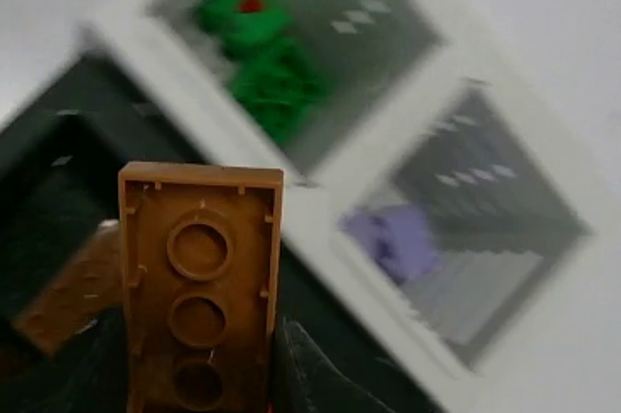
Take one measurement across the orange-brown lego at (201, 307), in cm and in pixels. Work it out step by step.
Actual span ~ 3.1 cm
Endpoints: (126, 304), (274, 311)
Apparent span = sqrt((274 - 126)**2 + (311 - 304)**2) = 148 px
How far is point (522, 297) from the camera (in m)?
0.25
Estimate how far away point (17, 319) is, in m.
0.29
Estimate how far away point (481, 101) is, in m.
0.24
